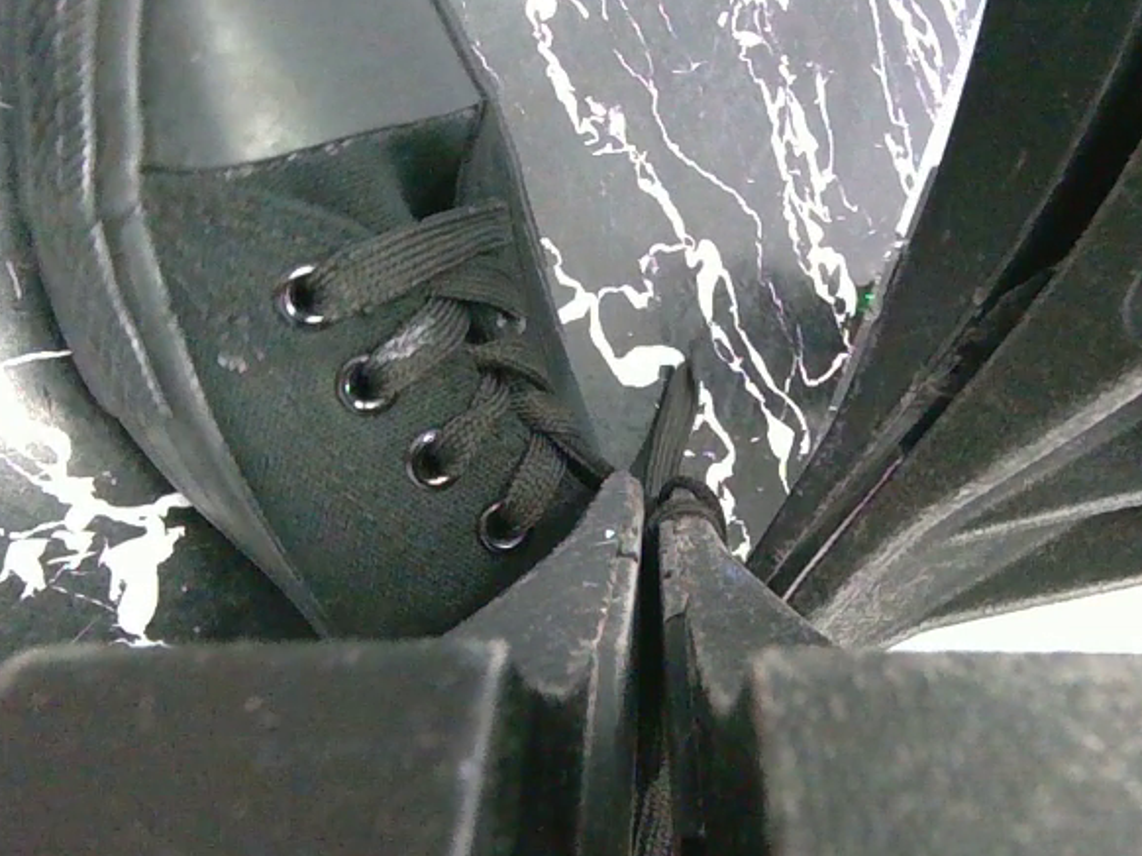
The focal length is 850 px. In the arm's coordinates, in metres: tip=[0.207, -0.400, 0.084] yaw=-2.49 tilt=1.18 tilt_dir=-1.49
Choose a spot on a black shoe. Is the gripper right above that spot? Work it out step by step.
Black shoe: at (269, 175)
Spot straight below the gripper: (648, 496)
Error right in the picture ≈ -0.058 m
Error up in the picture ≈ 0.048 m
Picture right, in the arm's axes = (cos(yaw), sin(yaw)) = (cos(-2.49), sin(-2.49)) = (-0.795, -0.606)
Picture up, in the arm's axes = (-sin(yaw), cos(yaw)) = (0.606, -0.795)
Move = error right × picture right + error up × picture up = -0.058 × (-0.795, -0.606) + 0.048 × (0.606, -0.795) = (0.075, -0.003) m
Target = tip + move = (0.207, -0.400) + (0.075, -0.003) = (0.282, -0.403) m
Length of the move = √(0.075² + (-0.003)²) = 0.075 m
Lined up (within 0.02 m)? 0.075 ≥ 0.02, so no
